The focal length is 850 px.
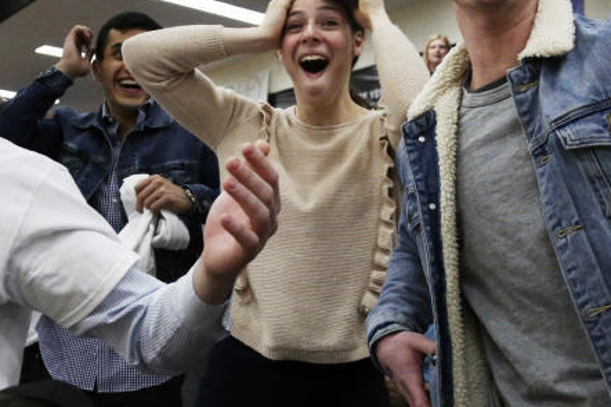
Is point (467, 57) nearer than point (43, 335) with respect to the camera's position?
Yes

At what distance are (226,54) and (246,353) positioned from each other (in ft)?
3.03

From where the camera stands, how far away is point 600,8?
22.1 ft

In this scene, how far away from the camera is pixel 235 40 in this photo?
252 centimetres

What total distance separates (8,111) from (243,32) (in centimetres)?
101

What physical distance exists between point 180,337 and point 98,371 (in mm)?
1146

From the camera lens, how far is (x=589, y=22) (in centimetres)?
158

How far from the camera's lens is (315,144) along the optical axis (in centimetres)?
232

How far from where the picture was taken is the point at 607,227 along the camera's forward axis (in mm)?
1368

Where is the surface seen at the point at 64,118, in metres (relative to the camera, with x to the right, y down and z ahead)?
(-0.89, -0.32, 3.15)

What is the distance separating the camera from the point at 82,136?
10.0 feet

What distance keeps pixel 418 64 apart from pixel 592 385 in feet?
3.87

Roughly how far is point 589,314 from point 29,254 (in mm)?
944

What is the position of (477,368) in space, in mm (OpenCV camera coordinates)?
(312, 296, 1581)

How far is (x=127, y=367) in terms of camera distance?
2449 mm

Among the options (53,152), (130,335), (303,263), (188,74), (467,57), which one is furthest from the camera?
(53,152)

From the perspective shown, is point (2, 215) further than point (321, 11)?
No

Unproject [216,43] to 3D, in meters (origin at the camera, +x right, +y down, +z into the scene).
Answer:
(-0.26, -0.47, 2.51)

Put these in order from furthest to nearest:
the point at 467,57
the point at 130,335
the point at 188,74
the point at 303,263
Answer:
the point at 188,74, the point at 303,263, the point at 467,57, the point at 130,335

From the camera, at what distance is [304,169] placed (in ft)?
7.46

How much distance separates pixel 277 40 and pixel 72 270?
1.20m

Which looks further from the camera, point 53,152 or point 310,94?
point 53,152

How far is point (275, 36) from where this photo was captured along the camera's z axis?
2.48 m
